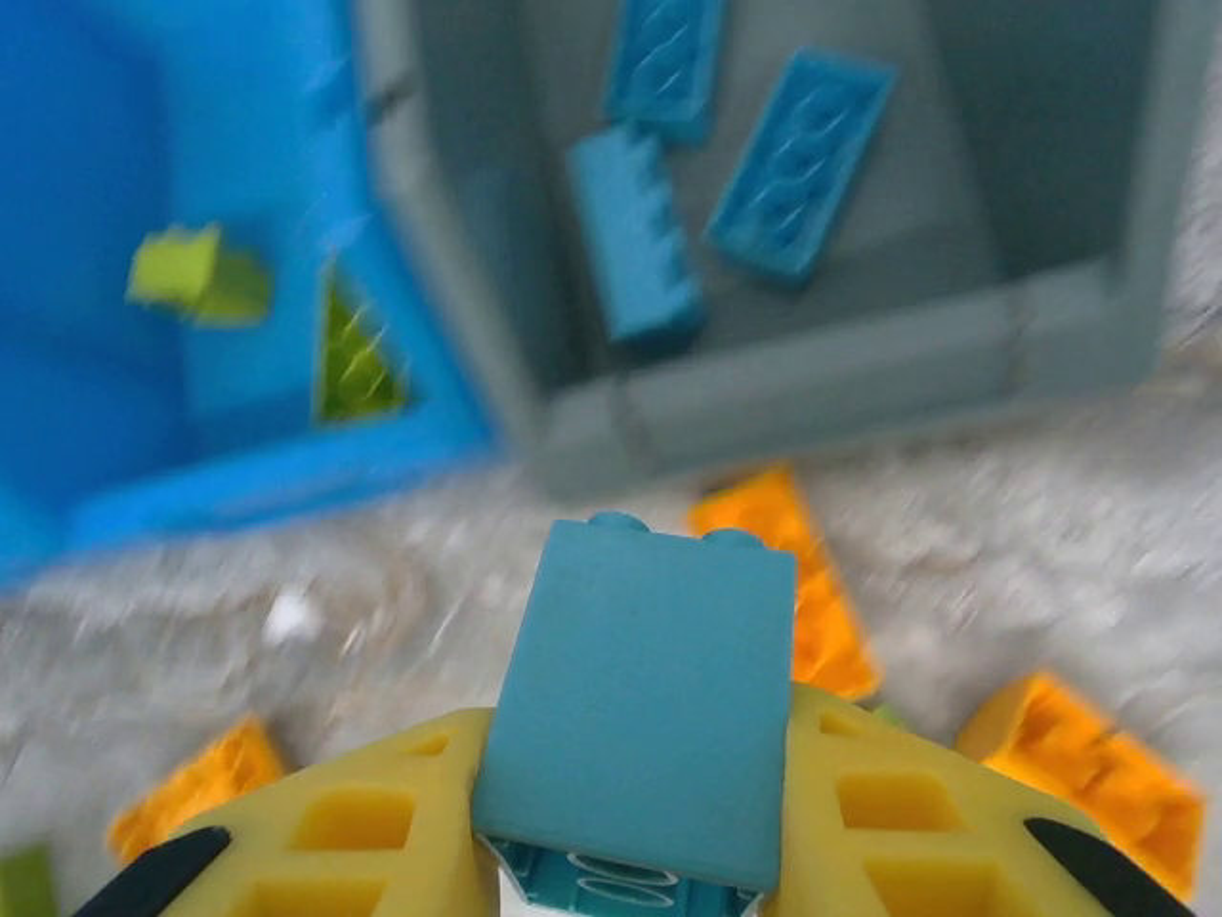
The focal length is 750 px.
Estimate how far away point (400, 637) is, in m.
0.253
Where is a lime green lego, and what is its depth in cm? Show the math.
Pixel: (218, 287)
Edges: (188, 319), (220, 231)
Span in the image = √((220 - 188)² + (319 - 231)²) = 94 px
True span ≈ 3.3 cm
Distance = focal length · true span / span in the image = 750 · 3.3 / 94 = 26.3 cm
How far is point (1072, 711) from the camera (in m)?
0.188
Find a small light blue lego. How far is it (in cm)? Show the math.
Pixel: (774, 214)
Edges: (752, 267), (845, 57)
Span in the image = √((845 - 752)² + (267 - 57)²) = 230 px
True span ≈ 6.8 cm
Distance = focal length · true span / span in the image = 750 · 6.8 / 230 = 22.2 cm
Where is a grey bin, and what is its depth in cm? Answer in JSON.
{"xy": [978, 262], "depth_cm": 22.4}
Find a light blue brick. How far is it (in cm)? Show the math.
Pixel: (634, 753)
Edges: (622, 864), (660, 536)
Span in the image = √((660 - 622)² + (864 - 536)²) = 330 px
True span ≈ 3.6 cm
Distance = focal length · true span / span in the image = 750 · 3.6 / 330 = 8.2 cm
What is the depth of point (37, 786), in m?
0.278
